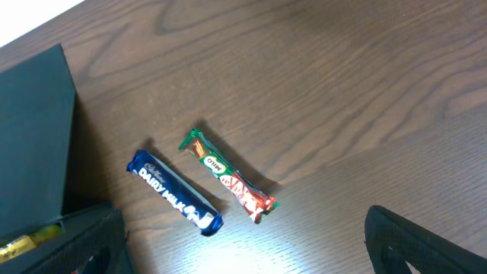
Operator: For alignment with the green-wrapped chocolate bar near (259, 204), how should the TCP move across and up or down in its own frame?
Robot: right by 2.0 centimetres; down by 11.9 centimetres
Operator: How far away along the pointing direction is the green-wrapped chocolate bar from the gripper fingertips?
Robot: 15.6 centimetres
